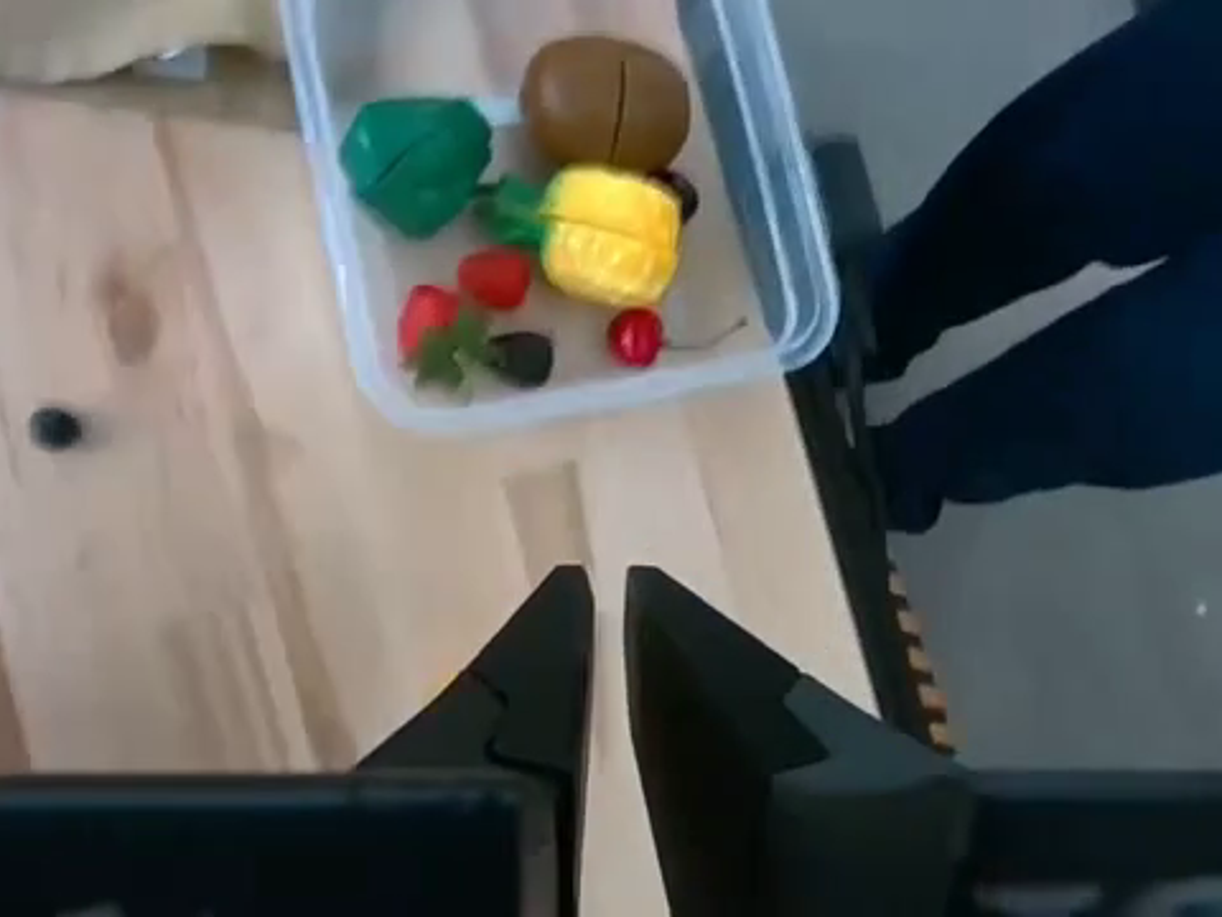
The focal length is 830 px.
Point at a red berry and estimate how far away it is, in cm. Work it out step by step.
Position in the image: (497, 271)
Endpoints: (459, 278), (530, 278)
Size in pixels = 530 − 459 = 71 px
Actual size ≈ 2.6 cm
Depth = focal length × actual size / size in pixels = 830 × 2.6 / 71 = 30.4 cm
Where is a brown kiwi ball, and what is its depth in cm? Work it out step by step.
Position in the image: (604, 87)
Endpoints: (520, 94), (690, 110)
Size in pixels = √((690 − 520)² + (110 − 94)²) = 171 px
Actual size ≈ 6.4 cm
Depth = focal length × actual size / size in pixels = 830 × 6.4 / 171 = 31.1 cm
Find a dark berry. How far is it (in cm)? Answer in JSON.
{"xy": [57, 424], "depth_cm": 28.3}
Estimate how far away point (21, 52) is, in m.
0.295
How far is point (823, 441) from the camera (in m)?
0.362
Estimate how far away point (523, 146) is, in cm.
33.8
